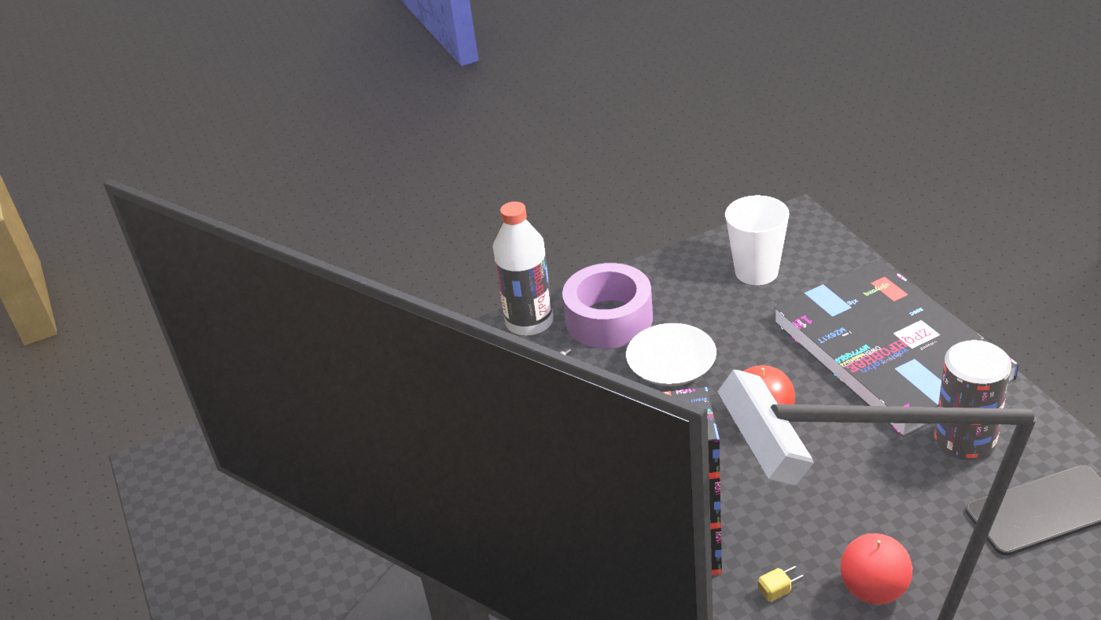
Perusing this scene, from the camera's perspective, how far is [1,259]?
2.746 meters

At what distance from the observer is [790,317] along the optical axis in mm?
1507

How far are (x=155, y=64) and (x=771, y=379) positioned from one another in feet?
10.216

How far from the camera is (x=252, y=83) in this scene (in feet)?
12.399

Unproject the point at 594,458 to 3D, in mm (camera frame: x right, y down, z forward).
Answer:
(31, 106, 876)

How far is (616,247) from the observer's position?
295.6 cm

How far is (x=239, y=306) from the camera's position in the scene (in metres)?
1.054

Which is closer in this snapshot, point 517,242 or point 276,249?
point 276,249

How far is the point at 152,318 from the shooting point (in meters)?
2.927

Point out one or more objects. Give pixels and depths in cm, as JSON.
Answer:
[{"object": "plug", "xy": [777, 583], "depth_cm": 121.3}]

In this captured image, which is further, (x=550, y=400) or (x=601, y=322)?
(x=601, y=322)

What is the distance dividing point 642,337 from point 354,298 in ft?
2.072

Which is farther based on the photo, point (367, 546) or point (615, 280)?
point (615, 280)

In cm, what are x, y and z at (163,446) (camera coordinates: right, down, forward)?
(-46.6, 16.4, 148.0)

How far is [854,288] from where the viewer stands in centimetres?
153.7

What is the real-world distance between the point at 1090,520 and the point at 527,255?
2.246 ft

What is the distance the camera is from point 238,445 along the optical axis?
123.0 cm

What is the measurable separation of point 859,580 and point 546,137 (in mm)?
2333
